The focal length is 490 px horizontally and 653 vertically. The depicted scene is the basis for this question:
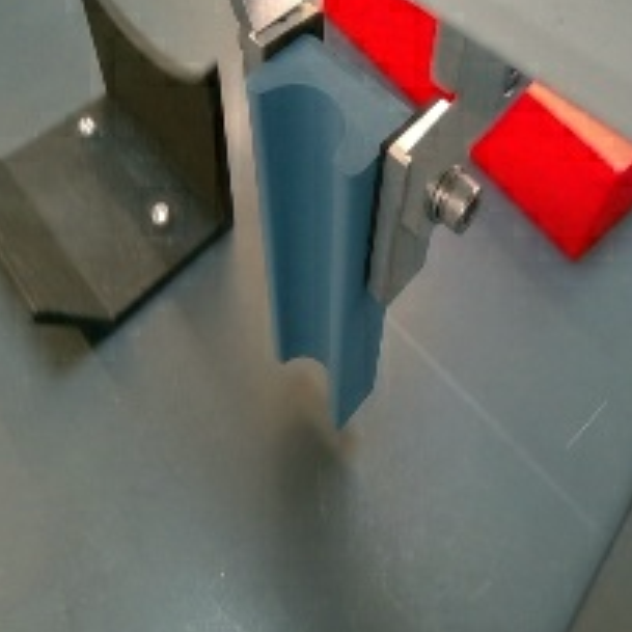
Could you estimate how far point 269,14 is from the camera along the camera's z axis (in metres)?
0.126

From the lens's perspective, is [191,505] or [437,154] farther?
[191,505]

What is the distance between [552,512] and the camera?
0.205m

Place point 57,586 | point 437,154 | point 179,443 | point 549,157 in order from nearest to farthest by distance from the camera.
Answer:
point 437,154 → point 57,586 → point 179,443 → point 549,157

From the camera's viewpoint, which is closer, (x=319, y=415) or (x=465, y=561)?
(x=465, y=561)

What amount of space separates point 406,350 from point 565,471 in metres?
0.079

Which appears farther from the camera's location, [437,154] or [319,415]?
[319,415]

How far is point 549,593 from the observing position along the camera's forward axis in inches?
7.48

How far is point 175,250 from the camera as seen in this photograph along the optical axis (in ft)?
0.823

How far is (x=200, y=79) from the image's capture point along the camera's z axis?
0.213m

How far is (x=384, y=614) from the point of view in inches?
7.26

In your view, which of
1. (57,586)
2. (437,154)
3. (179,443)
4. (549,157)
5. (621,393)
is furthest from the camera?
(549,157)

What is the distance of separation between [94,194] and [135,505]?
0.137 m

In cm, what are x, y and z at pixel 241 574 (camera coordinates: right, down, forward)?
(-2.9, 7.5, 18.8)

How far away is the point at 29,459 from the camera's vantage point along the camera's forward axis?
0.205m

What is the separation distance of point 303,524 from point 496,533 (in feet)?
0.258

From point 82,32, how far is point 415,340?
293mm

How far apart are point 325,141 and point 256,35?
0.088 ft

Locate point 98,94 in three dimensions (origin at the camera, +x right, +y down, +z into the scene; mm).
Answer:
(-144, -109, 316)

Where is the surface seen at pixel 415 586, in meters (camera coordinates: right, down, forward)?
(0.039, 0.079, 0.189)

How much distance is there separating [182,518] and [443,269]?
160 millimetres

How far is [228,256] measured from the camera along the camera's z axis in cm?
25.9

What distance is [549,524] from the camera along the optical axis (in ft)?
0.663
